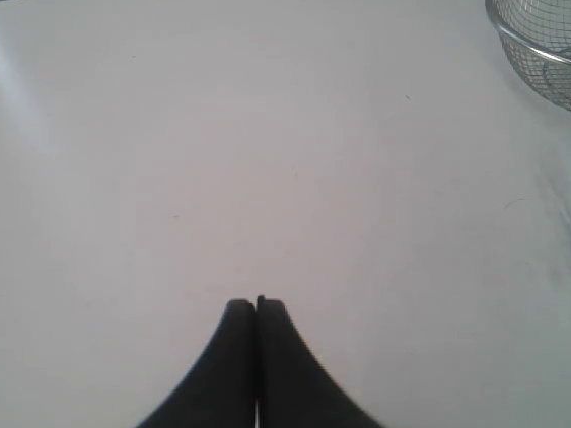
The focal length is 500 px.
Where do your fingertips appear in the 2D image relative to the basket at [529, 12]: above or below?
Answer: Below.
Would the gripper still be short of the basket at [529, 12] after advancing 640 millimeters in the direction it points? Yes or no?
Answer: No.
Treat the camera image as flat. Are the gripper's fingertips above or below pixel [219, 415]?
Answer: Above.
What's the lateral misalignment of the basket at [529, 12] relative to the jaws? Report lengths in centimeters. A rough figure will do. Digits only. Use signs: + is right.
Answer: 22
